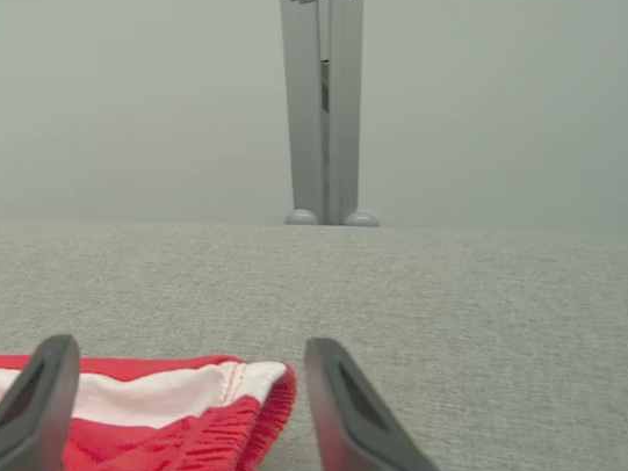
Operator: Looking at this photo, what's the depth of the spot at pixel (622, 79) in cm?
Robot: 60.1
Operator: Is the spot at pixel (11, 92) nearer the camera than the spot at pixel (30, 267), or is it the reverse?
Robot: spot at pixel (30, 267)
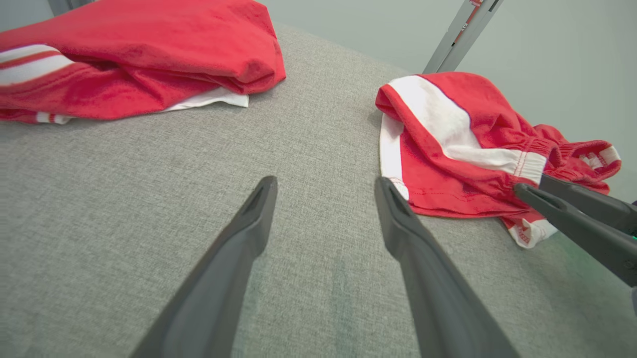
Operator: Looking at this photo, what's the depth of the garment at (447, 163) in cm?
Robot: 19.3
Operator: Is the spot at pixel (271, 300) nearer the camera than the spot at pixel (567, 48), or is it the reverse?
Robot: spot at pixel (271, 300)
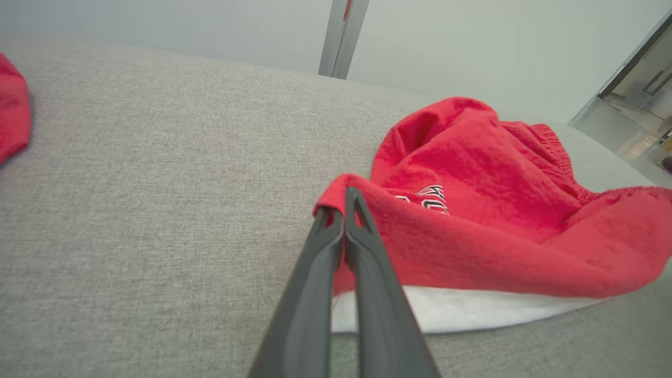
Operator: Looking at this photo, what's the depth of the spot at pixel (254, 143) in cm?
Robot: 19.2
Operator: Is the spot at pixel (356, 35) nearer the camera than the spot at pixel (428, 70), or is it the reverse?
Robot: spot at pixel (356, 35)
